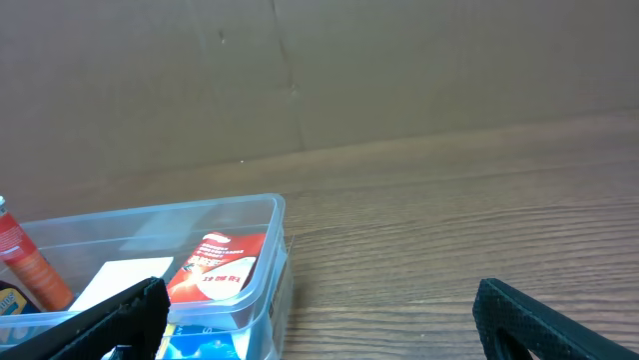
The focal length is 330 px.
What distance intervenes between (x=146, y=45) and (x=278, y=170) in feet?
1.049

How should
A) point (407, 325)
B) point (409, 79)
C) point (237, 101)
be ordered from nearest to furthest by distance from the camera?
point (407, 325), point (409, 79), point (237, 101)

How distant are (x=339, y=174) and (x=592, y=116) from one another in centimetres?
44.6

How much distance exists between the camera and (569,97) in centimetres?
55.3

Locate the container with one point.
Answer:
[262, 216]

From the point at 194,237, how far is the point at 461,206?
0.318 meters

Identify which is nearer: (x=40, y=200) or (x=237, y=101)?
(x=237, y=101)

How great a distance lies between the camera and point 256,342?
25.0cm

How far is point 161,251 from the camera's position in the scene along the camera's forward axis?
0.359 metres

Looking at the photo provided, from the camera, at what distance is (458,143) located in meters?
0.551

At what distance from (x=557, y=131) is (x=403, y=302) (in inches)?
16.91

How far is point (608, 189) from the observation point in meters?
0.379

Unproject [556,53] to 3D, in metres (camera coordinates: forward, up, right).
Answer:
(0.522, 0.203, 0.391)

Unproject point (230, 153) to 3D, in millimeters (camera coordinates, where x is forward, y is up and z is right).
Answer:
(658, 51, -175)

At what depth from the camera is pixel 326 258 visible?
1.201 feet

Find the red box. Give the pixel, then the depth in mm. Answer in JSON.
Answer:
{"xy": [216, 265], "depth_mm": 285}

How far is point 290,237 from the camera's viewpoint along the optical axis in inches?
16.20

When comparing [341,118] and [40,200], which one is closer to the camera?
[341,118]

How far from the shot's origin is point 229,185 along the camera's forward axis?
22.56 inches
